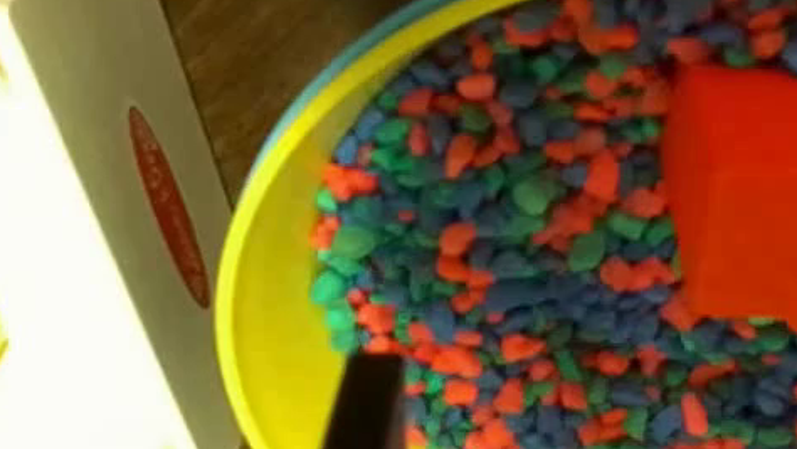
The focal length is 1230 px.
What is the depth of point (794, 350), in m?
0.265
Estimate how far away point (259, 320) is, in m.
0.247
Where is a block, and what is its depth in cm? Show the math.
Position in the image: (787, 179)
Edges: (783, 318), (789, 74)
Span in the image = √((789 − 783)² + (318 − 74)²) = 244 px
Real span ≈ 4.3 cm
Depth = focal length × real span ÷ span in the image = 1230 × 4.3 ÷ 244 = 21.7 cm
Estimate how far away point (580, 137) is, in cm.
23.5
